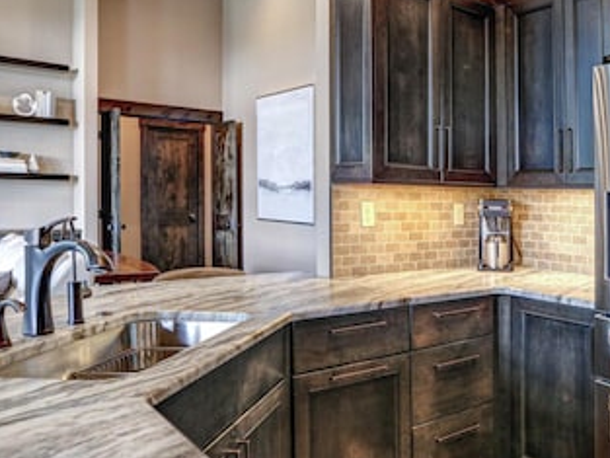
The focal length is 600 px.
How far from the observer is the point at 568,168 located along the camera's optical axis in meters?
2.80

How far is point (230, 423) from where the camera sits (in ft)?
5.78

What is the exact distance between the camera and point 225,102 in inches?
282

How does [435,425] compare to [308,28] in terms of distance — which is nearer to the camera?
[435,425]

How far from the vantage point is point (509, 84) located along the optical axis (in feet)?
10.2

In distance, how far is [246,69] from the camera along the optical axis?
6.76 meters

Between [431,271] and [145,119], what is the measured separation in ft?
14.8

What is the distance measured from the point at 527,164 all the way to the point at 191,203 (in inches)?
190

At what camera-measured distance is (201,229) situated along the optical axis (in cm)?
729

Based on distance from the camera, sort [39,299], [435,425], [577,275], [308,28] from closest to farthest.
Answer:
[39,299] < [435,425] < [577,275] < [308,28]

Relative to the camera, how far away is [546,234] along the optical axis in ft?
10.7

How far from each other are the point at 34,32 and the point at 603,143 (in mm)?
5901

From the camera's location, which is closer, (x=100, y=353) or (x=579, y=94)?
(x=100, y=353)

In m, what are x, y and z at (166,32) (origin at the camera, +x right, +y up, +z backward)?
(-1.45, 2.16, -6.90)

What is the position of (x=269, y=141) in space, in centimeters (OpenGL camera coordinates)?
(-31, 89, -617)

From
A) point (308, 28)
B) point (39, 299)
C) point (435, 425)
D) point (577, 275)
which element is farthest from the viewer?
point (308, 28)

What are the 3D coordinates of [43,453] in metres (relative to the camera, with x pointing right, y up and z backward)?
(-0.39, -0.34, -1.02)

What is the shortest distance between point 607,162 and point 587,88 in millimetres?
787

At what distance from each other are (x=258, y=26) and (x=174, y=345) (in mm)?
5039

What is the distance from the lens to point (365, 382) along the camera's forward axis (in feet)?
7.82

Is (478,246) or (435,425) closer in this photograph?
(435,425)

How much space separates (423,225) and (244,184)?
3631 millimetres

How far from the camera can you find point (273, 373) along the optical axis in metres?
2.10
